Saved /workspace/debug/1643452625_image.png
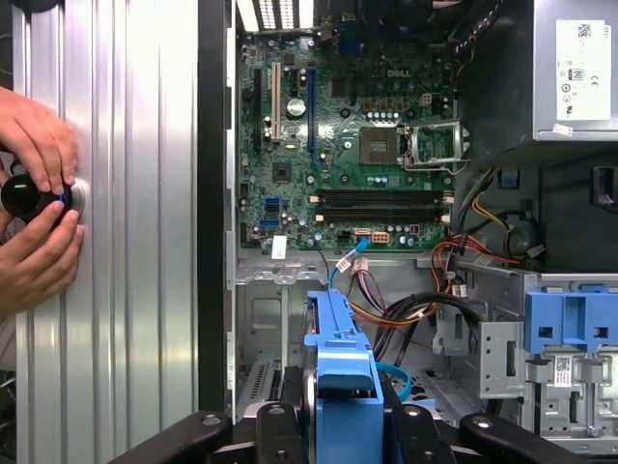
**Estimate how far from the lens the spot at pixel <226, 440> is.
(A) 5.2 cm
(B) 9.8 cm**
B

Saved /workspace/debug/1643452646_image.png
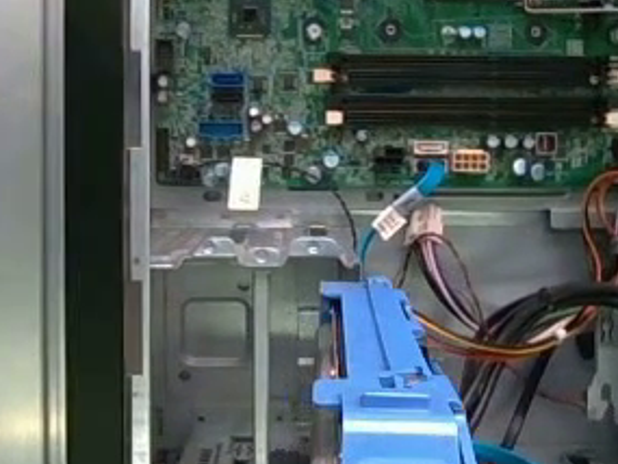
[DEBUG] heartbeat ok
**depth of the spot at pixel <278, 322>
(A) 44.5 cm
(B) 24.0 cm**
A

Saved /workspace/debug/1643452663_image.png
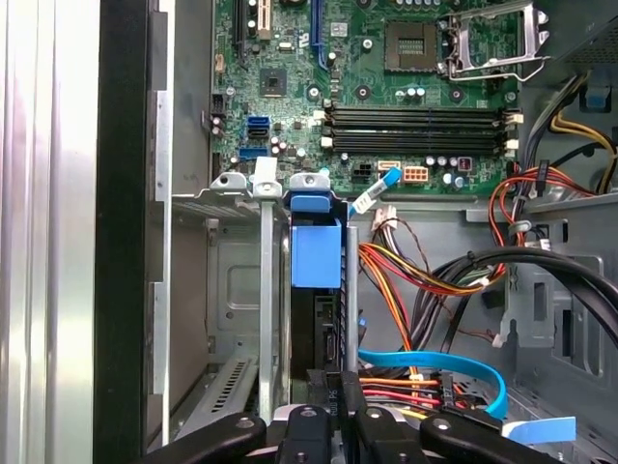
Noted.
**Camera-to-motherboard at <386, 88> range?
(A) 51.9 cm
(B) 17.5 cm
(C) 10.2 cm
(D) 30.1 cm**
D

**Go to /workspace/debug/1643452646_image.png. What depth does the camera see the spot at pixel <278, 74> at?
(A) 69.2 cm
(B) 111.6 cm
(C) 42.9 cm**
C

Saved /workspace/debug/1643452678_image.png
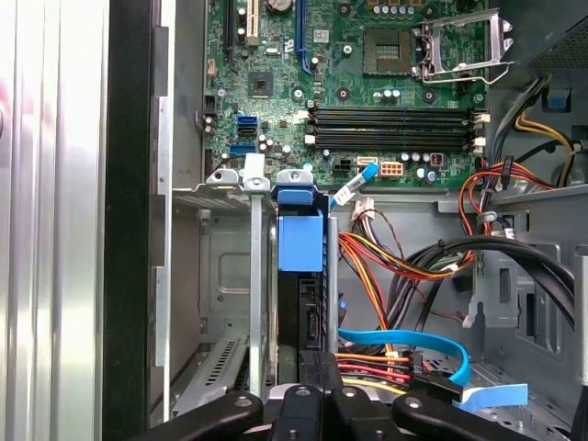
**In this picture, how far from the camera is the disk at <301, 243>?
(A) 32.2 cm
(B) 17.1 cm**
B

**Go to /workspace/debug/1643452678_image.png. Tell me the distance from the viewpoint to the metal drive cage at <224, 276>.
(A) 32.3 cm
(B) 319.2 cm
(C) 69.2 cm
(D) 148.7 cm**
A

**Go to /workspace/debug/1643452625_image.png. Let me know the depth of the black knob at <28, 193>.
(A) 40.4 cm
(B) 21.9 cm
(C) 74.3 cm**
A

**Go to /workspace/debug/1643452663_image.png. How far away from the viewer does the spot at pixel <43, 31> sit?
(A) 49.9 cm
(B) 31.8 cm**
B

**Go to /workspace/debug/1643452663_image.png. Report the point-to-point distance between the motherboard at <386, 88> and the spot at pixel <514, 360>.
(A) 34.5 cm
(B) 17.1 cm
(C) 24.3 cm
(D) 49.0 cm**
C

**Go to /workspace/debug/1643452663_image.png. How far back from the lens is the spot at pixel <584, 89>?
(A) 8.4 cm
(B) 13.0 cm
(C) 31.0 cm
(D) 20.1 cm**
C

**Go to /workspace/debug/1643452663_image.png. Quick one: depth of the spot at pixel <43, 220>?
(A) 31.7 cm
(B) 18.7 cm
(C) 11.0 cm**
A

